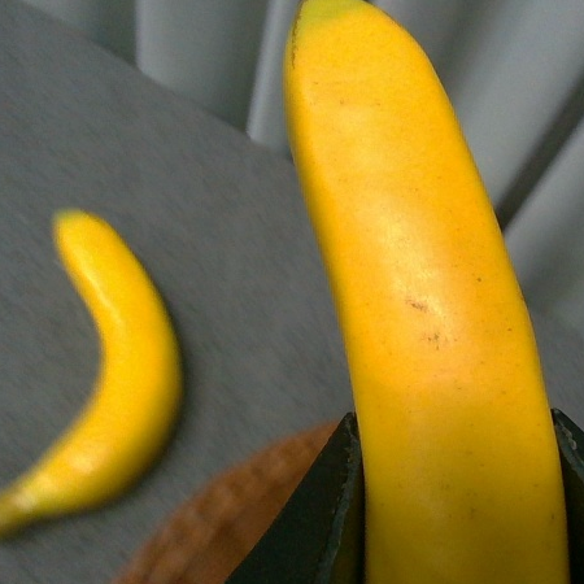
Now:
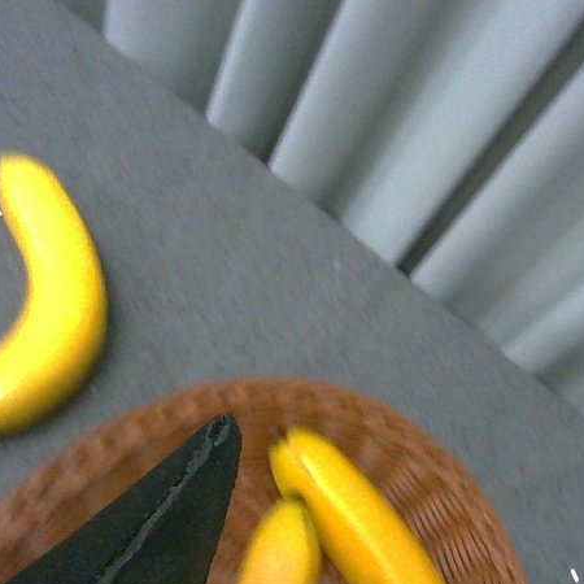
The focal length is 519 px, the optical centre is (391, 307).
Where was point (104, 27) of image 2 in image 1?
[137, 59]
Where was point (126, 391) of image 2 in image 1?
[210, 440]
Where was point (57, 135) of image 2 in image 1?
[108, 180]
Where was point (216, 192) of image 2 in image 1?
[269, 214]
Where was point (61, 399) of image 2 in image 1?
[149, 461]
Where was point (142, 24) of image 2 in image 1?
[173, 50]
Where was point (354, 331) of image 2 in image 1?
hidden
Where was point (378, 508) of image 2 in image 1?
hidden
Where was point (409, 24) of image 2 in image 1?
[450, 4]
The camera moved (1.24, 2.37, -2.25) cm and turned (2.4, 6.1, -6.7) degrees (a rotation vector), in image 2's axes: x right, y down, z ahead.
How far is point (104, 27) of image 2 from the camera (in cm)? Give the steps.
In image 1: (137, 59)
Lens distortion: small
With the camera's turn undone = (137, 59) rotated by (-2.4, -6.1, 6.7) degrees = (102, 40)
Parallax in y = 40 − 27 = 13 px
Pixels from centre = 40 − 307 = -267 px
Depth = (focal length × move down − pixels from centre × move ahead) / parallax = (519 × 2.37 − (-267) × (-2.25)) / 13 = (1230.03 − 600.75) / 13 = 629.28 / 13 = 48.4 cm
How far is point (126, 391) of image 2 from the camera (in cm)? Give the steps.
In image 1: (210, 440)
Lens distortion: small
With the camera's turn undone = (210, 440) rotated by (-2.4, -6.1, 6.7) degrees = (126, 443)
Parallax in y = 443 − 391 = 52 px
Pixels from centre = 443 − 307 = 136 px
Depth = (focal length × move down − pixels from centre × move ahead) / parallax = (519 × 2.37 − 136 × (-2.25)) / 52 = (1230.03 − (-306)) / 52 = 1536.03 / 52 = 29.5 cm
